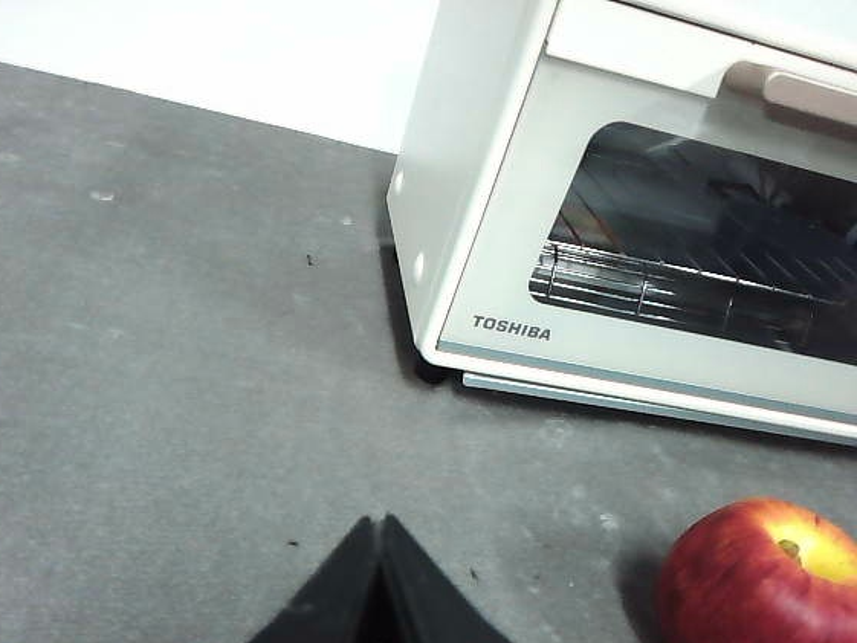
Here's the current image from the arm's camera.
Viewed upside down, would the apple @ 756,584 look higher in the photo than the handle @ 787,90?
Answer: Yes
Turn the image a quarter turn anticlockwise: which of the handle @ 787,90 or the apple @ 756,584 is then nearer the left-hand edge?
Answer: The handle
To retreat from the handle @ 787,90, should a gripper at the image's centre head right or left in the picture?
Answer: Left
